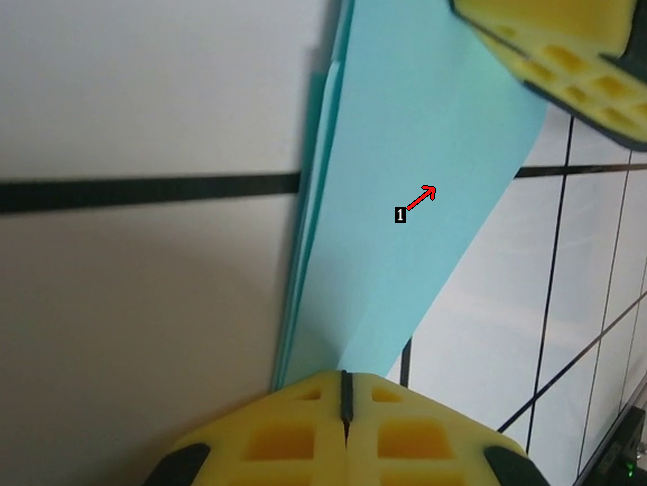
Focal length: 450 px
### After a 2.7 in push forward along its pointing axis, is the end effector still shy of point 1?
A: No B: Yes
A: No

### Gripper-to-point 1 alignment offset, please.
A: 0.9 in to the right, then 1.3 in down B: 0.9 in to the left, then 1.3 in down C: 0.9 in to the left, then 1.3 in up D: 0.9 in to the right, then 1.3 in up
D: 0.9 in to the right, then 1.3 in up

